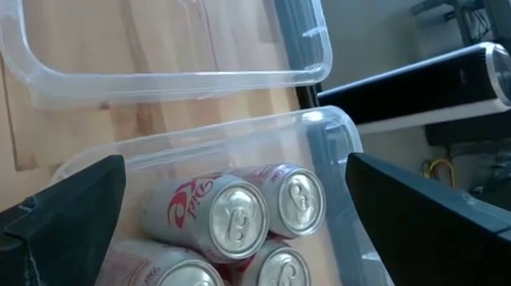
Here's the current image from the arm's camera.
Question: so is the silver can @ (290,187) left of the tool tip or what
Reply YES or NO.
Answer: NO

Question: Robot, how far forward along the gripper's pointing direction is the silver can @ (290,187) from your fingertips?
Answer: approximately 14 cm

